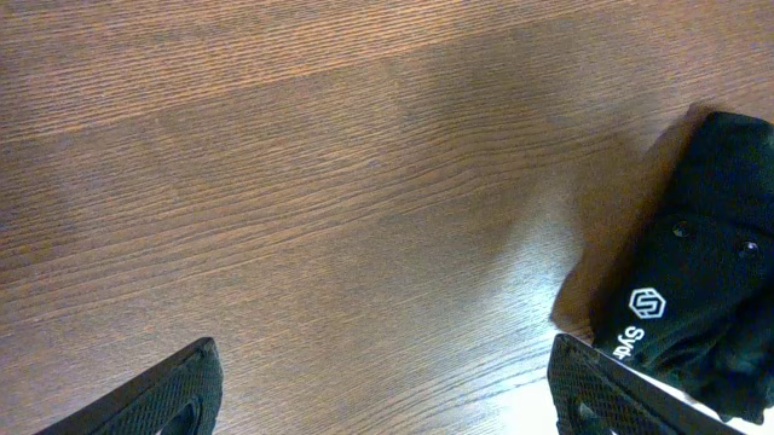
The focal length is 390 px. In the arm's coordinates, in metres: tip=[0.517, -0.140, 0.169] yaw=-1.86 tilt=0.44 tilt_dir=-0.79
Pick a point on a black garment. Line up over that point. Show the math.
Black garment: at (686, 325)
Where the gripper would land: (329, 248)
Error right in the picture ≈ 0.264 m
Error up in the picture ≈ -0.060 m
Picture right, in the arm's axes = (cos(yaw), sin(yaw)) = (cos(-1.86), sin(-1.86)) = (-0.285, -0.958)
Picture up, in the arm's axes = (-sin(yaw), cos(yaw)) = (0.958, -0.285)
Move = error right × picture right + error up × picture up = 0.264 × (-0.285, -0.958) + (-0.060) × (0.958, -0.285) = (-0.133, -0.236) m
New position = tip + move = (0.517, -0.140) + (-0.133, -0.236) = (0.384, -0.376) m
Distance to move = √((-0.133)² + (-0.236)²) = 0.271 m
Lined up to begin with (within 0.02 m)? 0.271 ≥ 0.02, so no
